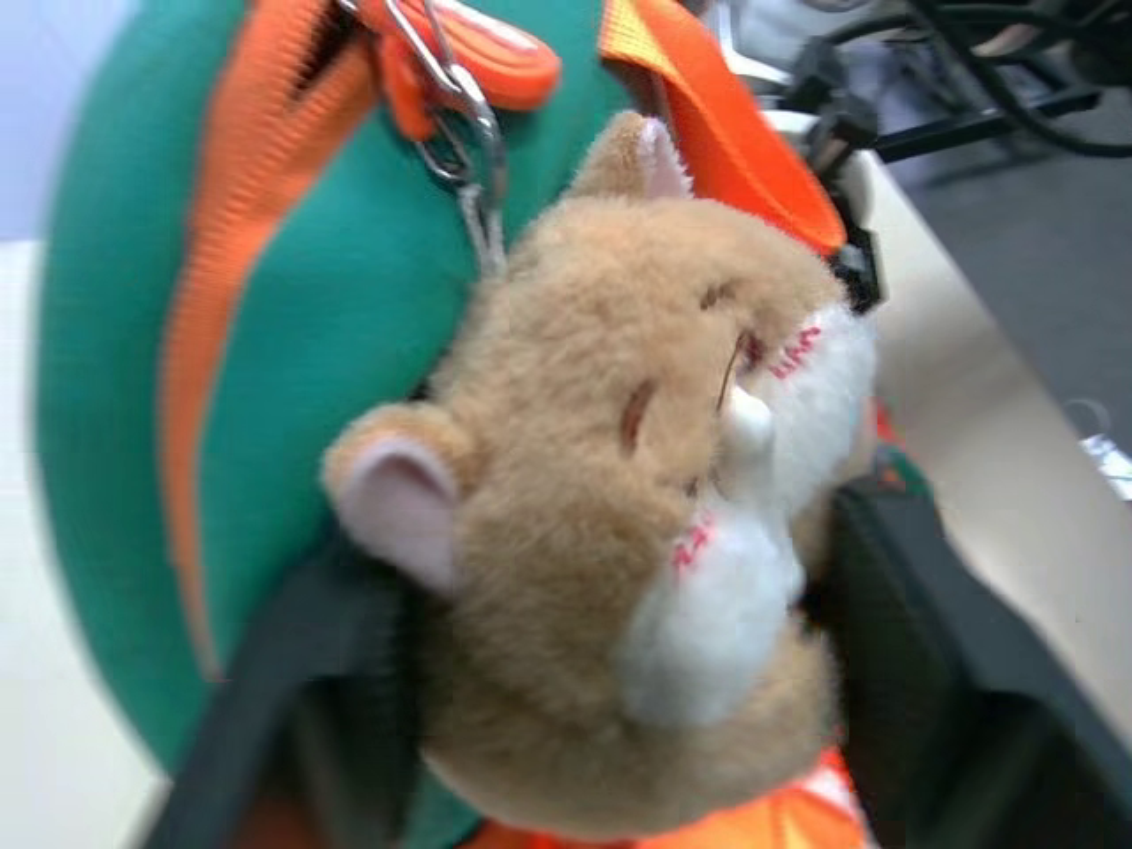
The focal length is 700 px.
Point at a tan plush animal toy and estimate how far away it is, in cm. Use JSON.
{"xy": [653, 533], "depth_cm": 6.6}
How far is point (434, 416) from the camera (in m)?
0.07
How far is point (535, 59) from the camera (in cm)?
8.2
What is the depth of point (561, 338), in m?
0.07
